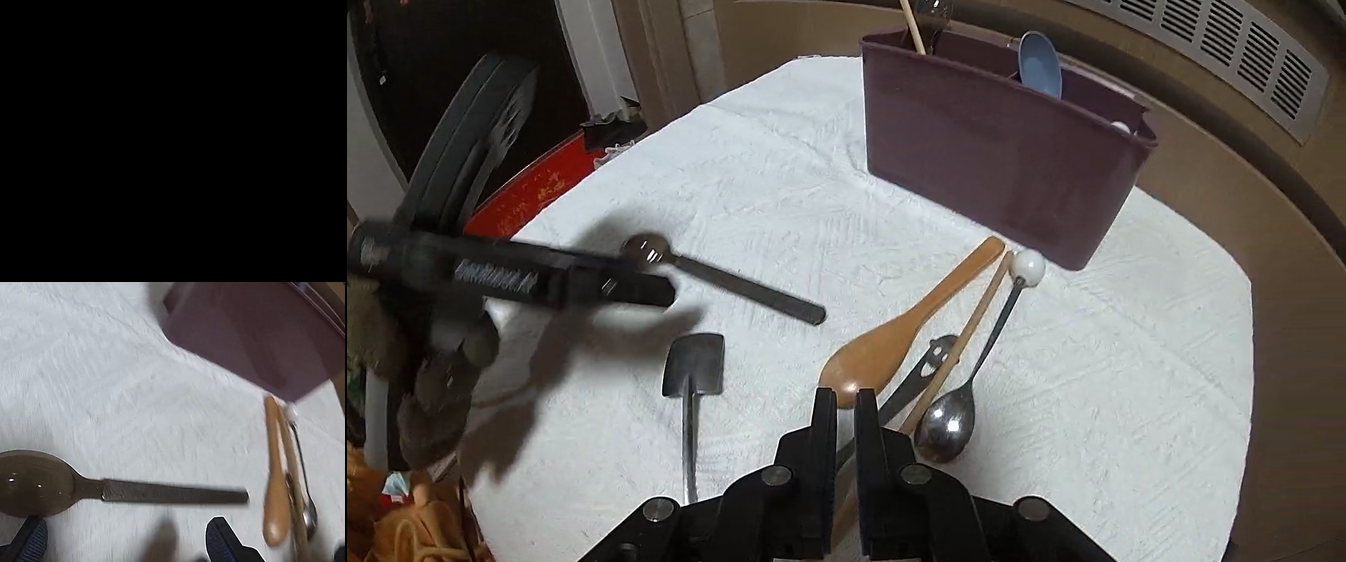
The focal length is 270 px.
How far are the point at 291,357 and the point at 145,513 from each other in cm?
19.1

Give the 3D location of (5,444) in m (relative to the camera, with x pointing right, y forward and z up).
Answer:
(-0.081, 0.116, -0.010)

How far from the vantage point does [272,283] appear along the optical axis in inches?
6.63

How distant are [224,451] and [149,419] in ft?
0.20

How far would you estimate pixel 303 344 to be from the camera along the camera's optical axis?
0.22m

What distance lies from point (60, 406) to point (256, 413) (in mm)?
171

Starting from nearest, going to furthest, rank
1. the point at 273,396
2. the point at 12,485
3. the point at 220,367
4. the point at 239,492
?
the point at 12,485 < the point at 239,492 < the point at 220,367 < the point at 273,396

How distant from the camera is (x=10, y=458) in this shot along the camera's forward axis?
0.343 ft

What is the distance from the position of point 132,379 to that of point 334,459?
27.6cm

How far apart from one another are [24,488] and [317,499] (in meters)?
0.26

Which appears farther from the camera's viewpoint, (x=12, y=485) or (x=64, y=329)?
(x=64, y=329)

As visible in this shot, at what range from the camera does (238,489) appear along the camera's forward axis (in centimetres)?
18.4

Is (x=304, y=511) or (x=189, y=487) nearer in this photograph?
(x=189, y=487)

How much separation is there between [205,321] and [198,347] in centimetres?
2.8

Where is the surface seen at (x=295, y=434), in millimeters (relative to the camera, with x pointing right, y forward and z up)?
(129, 265, -11)

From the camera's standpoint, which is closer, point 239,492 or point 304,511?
point 239,492

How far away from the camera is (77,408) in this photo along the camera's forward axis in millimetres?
148

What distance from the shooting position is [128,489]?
0.14 meters

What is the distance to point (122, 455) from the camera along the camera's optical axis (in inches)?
5.89

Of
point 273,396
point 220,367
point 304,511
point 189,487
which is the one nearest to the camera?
point 189,487

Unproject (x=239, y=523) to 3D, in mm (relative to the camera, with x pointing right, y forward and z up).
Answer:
(46, 171, -67)

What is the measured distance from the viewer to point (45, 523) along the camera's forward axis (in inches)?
4.13

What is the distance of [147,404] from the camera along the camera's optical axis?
17.8cm
